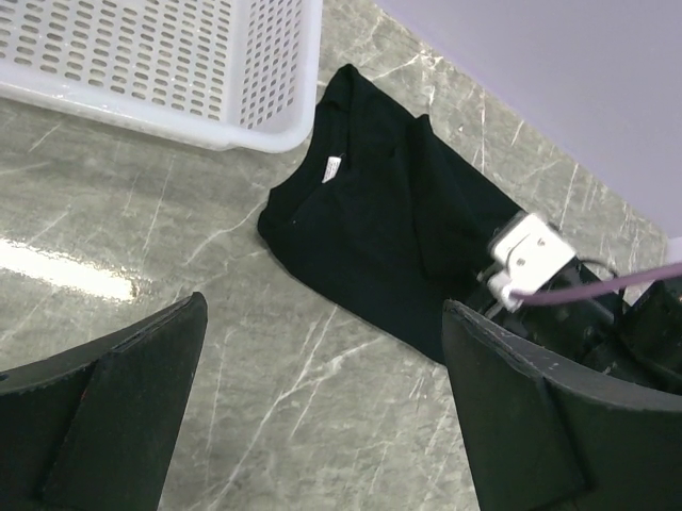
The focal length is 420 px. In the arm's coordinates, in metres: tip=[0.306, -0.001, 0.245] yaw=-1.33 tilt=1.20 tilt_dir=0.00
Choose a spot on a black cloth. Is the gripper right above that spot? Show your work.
Black cloth: at (387, 238)
Spot straight below the gripper: (184, 338)
Gap right in the image ~ 0.199 m
Gap up in the image ~ 0.114 m
Image right, in the arm's axes = (cos(yaw), sin(yaw)) = (cos(-1.33), sin(-1.33)) = (0.238, -0.971)
Image up, in the arm's axes = (-sin(yaw), cos(yaw)) = (0.971, 0.238)
Move = gap right * image right + gap up * image up = 0.199 * (0.238, -0.971) + 0.114 * (0.971, 0.238) = (0.158, -0.166) m
Target = tip + move = (0.306, -0.001) + (0.158, -0.166) = (0.464, -0.167) m
Distance to move = sqrt(0.158**2 + (-0.166)**2) = 0.229 m
Lined up (within 0.02 m)? 0.229 >= 0.02, so no
